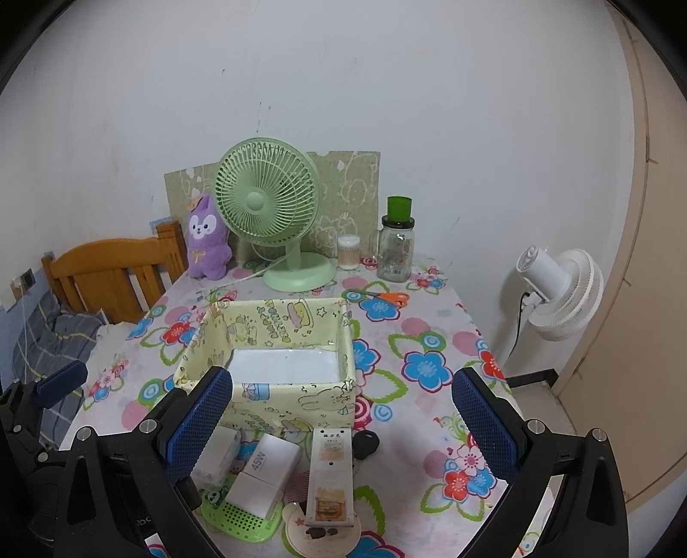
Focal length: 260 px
Taking depth into account, point 199,418 and point 417,272 are 0.619m apart.
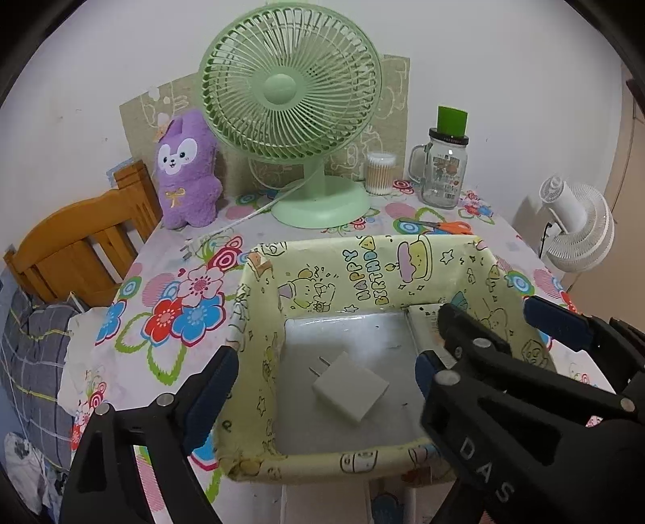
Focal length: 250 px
Taking depth into account, point 445,299 and point 203,335 are 0.257m apart.
